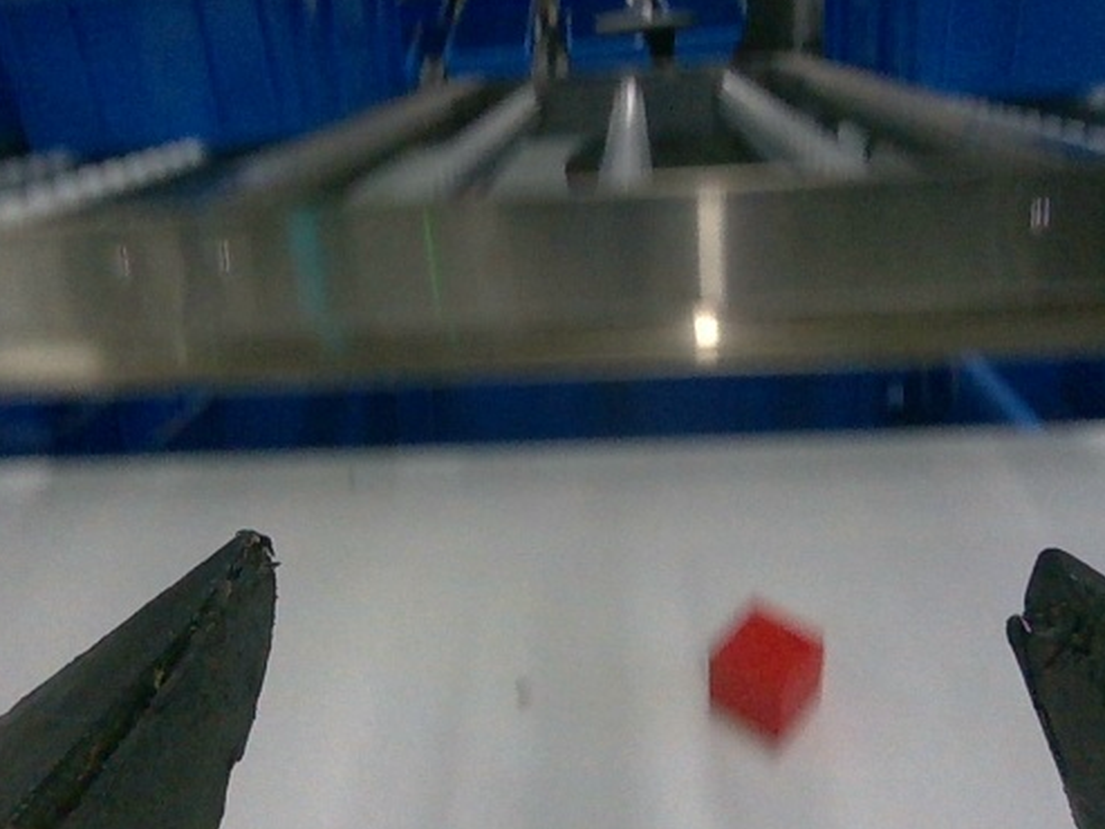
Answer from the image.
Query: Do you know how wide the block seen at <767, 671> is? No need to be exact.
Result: 5 cm
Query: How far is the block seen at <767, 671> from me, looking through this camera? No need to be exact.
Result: 35 cm
